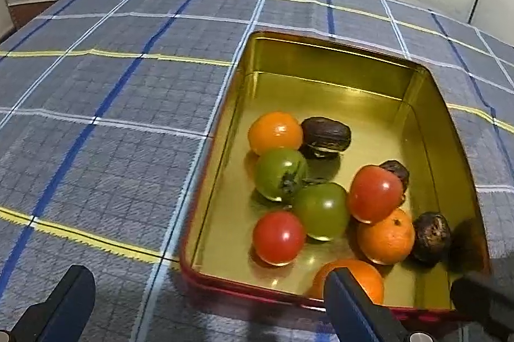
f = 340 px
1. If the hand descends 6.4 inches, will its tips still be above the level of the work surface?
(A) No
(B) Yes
(A)
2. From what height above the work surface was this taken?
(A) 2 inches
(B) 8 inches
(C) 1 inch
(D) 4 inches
(B)
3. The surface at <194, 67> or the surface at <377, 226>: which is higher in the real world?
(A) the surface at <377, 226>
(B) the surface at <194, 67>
(A)
